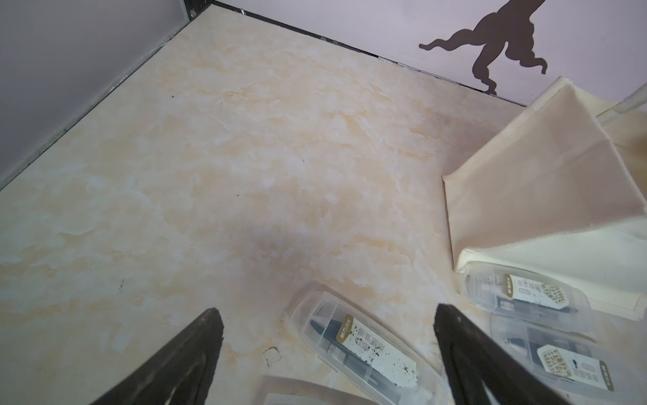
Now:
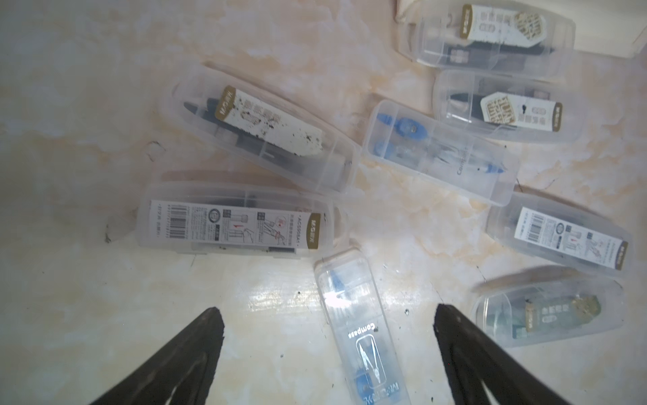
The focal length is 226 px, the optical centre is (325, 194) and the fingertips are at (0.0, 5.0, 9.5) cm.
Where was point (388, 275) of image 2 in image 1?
out of view
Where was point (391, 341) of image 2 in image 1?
out of view
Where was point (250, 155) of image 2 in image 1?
[355, 376]
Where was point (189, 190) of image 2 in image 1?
out of view
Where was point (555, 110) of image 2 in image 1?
[601, 368]
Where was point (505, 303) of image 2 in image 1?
out of view
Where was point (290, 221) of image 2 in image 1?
out of view
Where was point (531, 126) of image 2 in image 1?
[587, 381]
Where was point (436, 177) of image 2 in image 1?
out of view
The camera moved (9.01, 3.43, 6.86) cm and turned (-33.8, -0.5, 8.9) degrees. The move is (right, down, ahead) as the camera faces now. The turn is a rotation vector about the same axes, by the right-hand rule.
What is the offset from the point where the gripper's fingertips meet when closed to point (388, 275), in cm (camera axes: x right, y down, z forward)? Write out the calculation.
Same point in image 1: out of view, so can't triangulate
Estimated depth ≈ 18.6 cm
Right of the camera ≈ 5.2 cm
Down from the camera ≈ 6.2 cm
From the fingertips = (right, down, depth) - fingertips = (5.2, 6.2, 18.6) - (0.0, 5.0, 9.5) = (5.2, 1.2, 9.1) cm
Between the fingers? no
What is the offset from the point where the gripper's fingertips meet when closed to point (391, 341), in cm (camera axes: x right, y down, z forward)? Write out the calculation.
Same point in image 1: out of view, so can't triangulate
Estimated depth ≈ 17.8 cm
Right of the camera ≈ 5.1 cm
Down from the camera ≈ 10.8 cm
From the fingertips = (right, down, depth) - fingertips = (5.1, 10.8, 17.8) - (0.0, 5.0, 9.5) = (5.1, 5.8, 8.3) cm
Between the fingers? no
